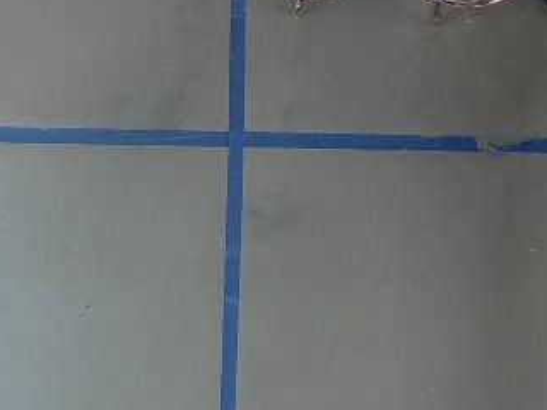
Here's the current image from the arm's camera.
From the lens, point (364,238) is about 51.3 centimetres away.
The camera is separated from point (219,53) by 49.9 centimetres.
The estimated depth of point (86,46) from the camera is 49.2 centimetres.
The distance of point (86,46) from point (219,53) is about 8.4 centimetres.
The distance from the camera to point (214,159) is 50.3 centimetres.
Point (170,110) appears at a camera distance of 49.8 centimetres.
Point (240,69) appears at a camera distance of 50.0 centimetres.
